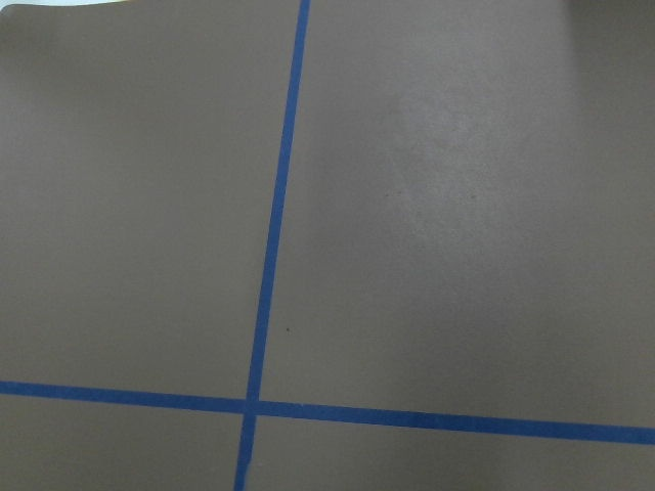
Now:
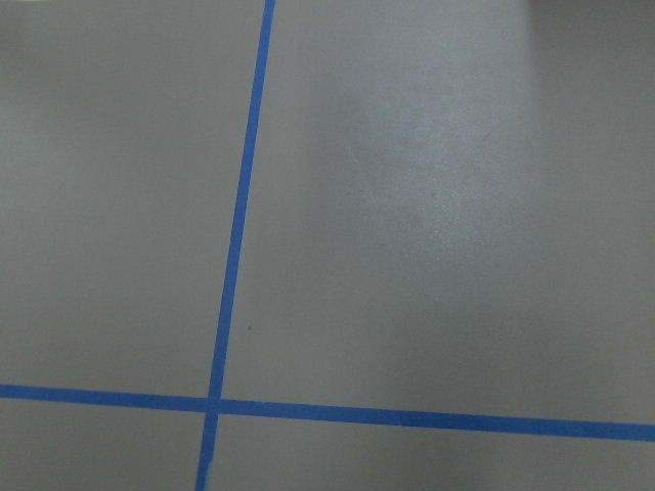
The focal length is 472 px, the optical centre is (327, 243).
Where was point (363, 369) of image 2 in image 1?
[404, 373]
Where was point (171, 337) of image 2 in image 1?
[209, 337]
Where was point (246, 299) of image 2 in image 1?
[283, 300]
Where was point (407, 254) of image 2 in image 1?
[448, 256]
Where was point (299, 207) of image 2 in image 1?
[336, 208]
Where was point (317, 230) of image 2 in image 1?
[355, 232]
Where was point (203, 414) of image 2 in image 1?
[241, 416]
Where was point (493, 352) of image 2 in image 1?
[538, 357]
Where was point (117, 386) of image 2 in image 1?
[154, 386]
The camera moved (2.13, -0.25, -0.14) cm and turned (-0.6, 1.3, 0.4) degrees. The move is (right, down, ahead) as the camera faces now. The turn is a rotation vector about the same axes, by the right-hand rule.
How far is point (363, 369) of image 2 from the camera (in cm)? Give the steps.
Match in image 1: (404, 373)
Lens distortion: small
Corrected for the turn = (404, 373) rotated by (0.6, -1.3, -0.4) degrees = (394, 367)
Parallax in x = 394 - 363 = 31 px
Pixels from centre = 394 - 327 = 67 px
Depth = (focal length * move right - pixels from centre * move ahead) / parallax = (472 * 2.13 - 67 * (-0.14)) / 31 = (1005.36 - (-9.38)) / 31 = 1014.74 / 31 = 32.7 cm
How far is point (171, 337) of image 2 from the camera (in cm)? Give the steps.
Match in image 1: (209, 337)
Lens distortion: small
Corrected for the turn = (209, 337) rotated by (0.6, -1.3, -0.4) degrees = (198, 333)
Parallax in x = 198 - 171 = 27 px
Pixels from centre = 198 - 327 = -129 px
Depth = (focal length * move right - pixels from centre * move ahead) / parallax = (472 * 2.13 - (-129) * (-0.14)) / 27 = (1005.36 - 18.06) / 27 = 987.3 / 27 = 36.6 cm
